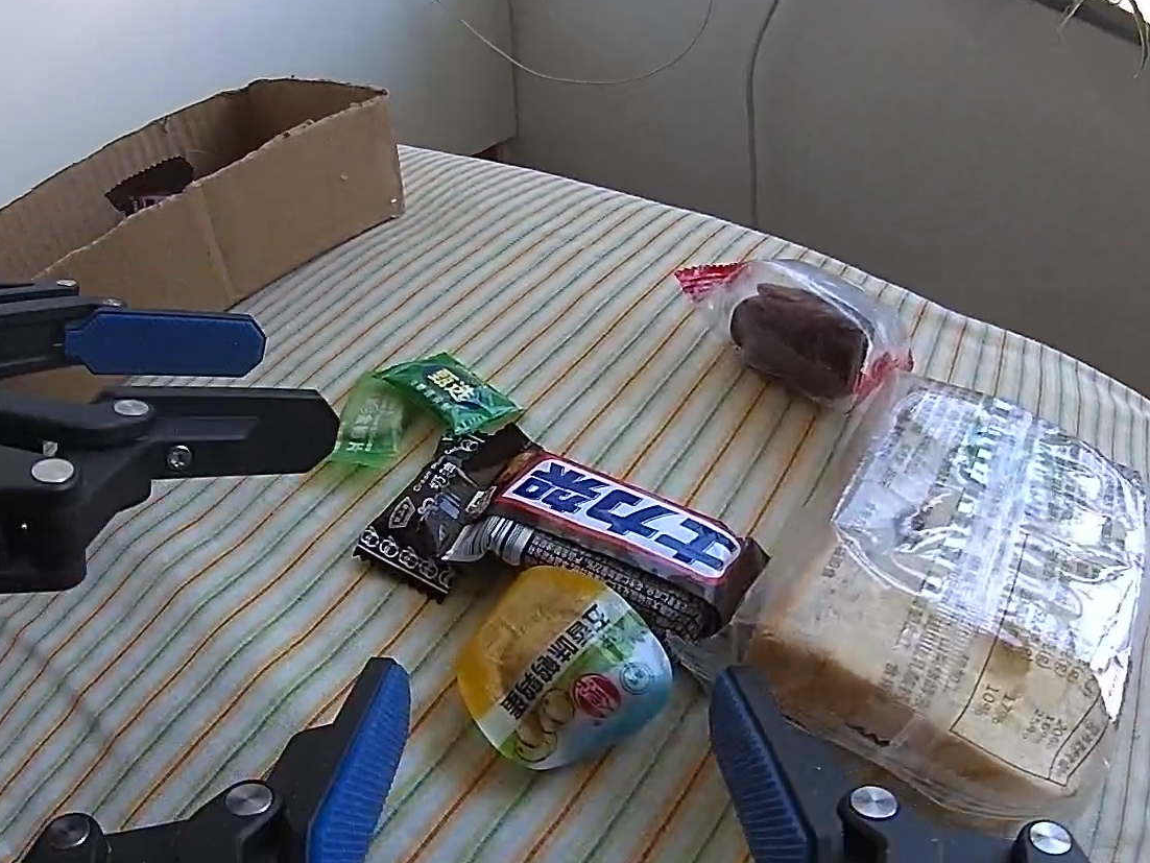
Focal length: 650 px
<question>Asked to hand over the right-hand one of the two as seen in the picture, which would you give, the yellow jelly cup or the dark wrapped cake?</question>
<answer>the dark wrapped cake</answer>
<question>Horizontally speaking, is the yellow jelly cup between the dark wrapped cake and the left edge of the image?</question>
<answer>yes</answer>
